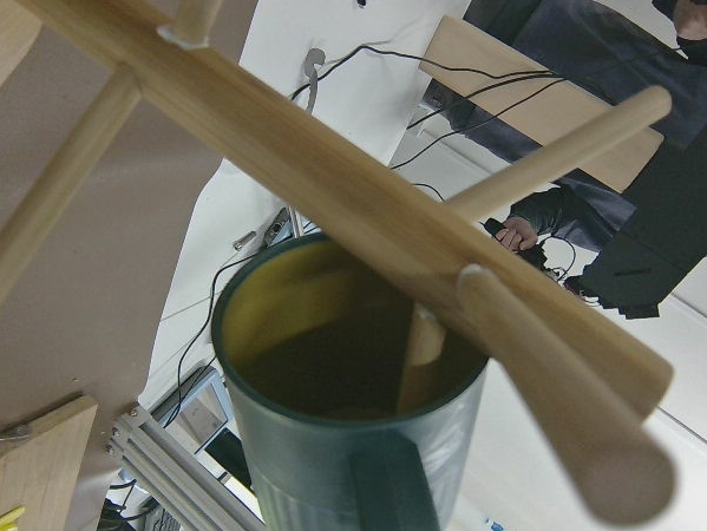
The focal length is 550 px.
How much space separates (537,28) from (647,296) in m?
0.665

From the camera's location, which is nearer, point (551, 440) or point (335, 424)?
point (551, 440)

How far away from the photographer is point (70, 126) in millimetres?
319

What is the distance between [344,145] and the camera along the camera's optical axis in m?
0.151

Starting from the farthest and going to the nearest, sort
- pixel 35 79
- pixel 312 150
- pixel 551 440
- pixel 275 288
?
pixel 35 79 → pixel 275 288 → pixel 312 150 → pixel 551 440

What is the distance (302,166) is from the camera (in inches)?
5.79

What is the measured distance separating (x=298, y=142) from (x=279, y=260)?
1.44 inches

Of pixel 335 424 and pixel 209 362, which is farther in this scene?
pixel 209 362

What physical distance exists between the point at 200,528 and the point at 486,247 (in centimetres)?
53.2

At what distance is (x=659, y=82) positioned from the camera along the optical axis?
1138 millimetres

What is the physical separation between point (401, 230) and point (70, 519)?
67.9 centimetres

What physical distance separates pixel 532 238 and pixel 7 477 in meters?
1.065

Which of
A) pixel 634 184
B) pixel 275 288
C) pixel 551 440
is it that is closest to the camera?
pixel 551 440

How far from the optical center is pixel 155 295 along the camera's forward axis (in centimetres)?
50.4

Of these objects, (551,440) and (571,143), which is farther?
(571,143)

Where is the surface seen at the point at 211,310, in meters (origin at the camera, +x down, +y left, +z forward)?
(0.073, 0.227, 0.880)

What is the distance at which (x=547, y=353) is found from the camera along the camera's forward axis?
3.88 inches

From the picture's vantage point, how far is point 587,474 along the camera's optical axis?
3.14 inches

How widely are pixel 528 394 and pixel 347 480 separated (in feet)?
0.168

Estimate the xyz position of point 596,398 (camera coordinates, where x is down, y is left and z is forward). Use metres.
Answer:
(0.021, -0.039, 0.087)

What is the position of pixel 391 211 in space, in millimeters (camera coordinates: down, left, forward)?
(-14, -10, 142)

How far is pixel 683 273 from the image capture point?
32.97 inches

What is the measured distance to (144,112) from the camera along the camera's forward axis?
362 mm
